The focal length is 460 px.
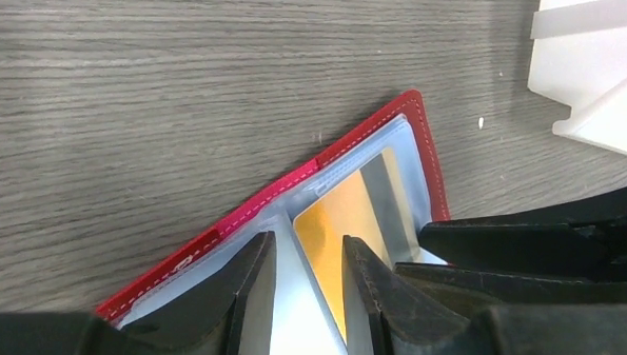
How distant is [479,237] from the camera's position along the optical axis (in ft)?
0.596

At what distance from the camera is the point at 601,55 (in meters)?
0.215

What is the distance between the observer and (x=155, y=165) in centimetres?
13.8

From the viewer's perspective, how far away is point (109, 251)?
132 millimetres

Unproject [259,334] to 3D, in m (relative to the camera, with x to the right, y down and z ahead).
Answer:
(-0.013, 0.037, 0.107)

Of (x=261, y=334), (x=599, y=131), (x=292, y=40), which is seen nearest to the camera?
(x=261, y=334)

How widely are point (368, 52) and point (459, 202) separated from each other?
0.094 metres

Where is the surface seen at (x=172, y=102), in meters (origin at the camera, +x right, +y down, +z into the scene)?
(-0.043, -0.023, 0.140)

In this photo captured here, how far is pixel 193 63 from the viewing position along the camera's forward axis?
0.466 feet

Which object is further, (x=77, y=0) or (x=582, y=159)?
(x=582, y=159)

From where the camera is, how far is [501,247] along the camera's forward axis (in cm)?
17.9

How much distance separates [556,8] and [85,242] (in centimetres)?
24.0

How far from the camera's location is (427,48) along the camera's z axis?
0.203m

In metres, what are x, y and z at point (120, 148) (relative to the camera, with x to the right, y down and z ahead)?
(-0.056, -0.008, 0.132)

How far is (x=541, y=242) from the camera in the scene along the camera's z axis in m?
0.167

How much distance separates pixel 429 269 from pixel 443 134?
0.232 ft

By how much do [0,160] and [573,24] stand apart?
24.7 cm

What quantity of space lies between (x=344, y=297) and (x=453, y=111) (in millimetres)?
121

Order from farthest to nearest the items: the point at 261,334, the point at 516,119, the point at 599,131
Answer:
the point at 516,119
the point at 599,131
the point at 261,334

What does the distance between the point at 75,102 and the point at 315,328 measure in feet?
0.369

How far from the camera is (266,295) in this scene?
0.396 ft

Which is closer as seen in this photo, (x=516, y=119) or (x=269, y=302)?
(x=269, y=302)
